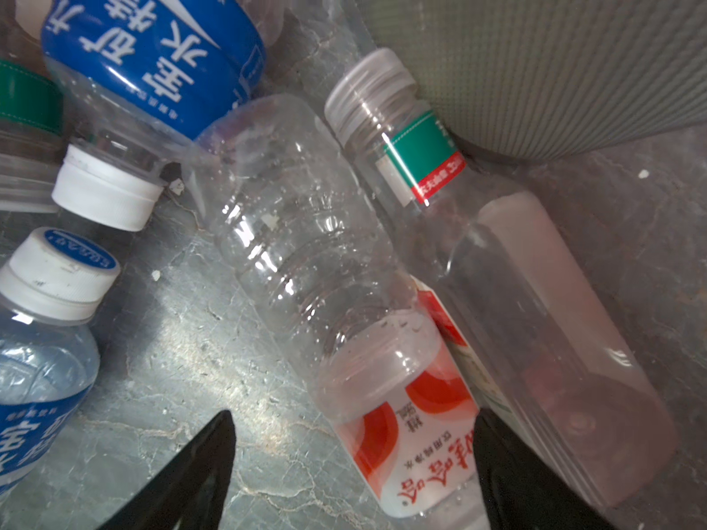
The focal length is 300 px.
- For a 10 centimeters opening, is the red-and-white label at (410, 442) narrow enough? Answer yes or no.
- yes
